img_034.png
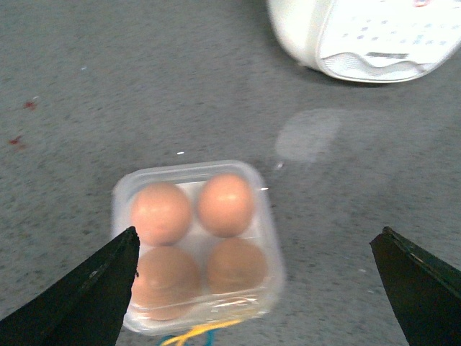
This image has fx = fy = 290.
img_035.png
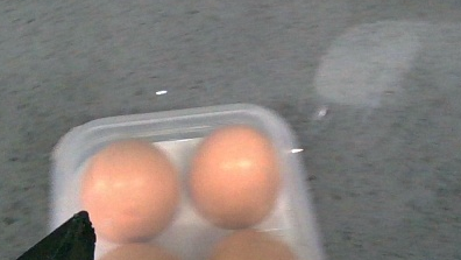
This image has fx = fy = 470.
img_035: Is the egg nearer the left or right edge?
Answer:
left
